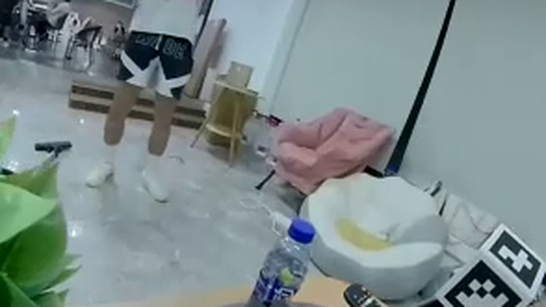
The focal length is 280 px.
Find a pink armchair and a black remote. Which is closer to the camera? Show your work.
Pink armchair: at (333, 147), depth ≈ 207.7 cm
Black remote: at (359, 296), depth ≈ 35.5 cm
Comparison: 35.5 < 207.7
Closer: black remote
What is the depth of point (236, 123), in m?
2.719
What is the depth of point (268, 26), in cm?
335.1
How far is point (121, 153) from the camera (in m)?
2.064
